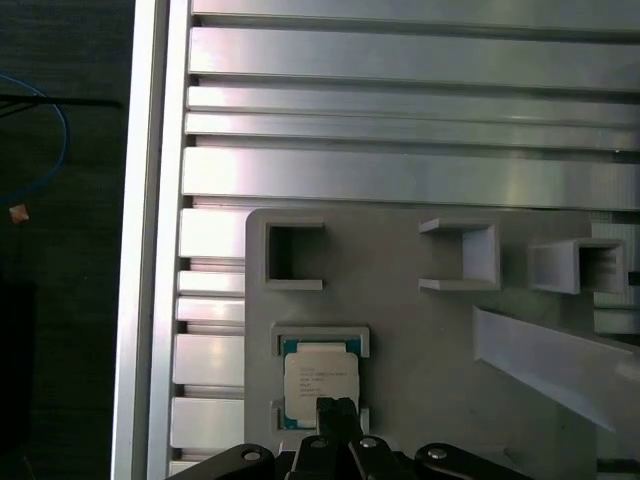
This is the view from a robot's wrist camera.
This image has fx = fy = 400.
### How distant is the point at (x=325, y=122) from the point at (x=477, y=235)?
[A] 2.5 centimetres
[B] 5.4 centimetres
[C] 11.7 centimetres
C

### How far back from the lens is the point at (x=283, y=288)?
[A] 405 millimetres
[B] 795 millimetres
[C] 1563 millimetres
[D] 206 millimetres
D

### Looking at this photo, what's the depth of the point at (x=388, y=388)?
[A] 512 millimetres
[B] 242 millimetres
B

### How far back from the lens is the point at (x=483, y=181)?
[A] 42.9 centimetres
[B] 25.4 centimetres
B

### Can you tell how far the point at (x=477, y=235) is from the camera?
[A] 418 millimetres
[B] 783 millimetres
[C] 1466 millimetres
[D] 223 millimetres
D

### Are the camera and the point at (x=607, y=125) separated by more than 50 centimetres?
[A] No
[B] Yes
A

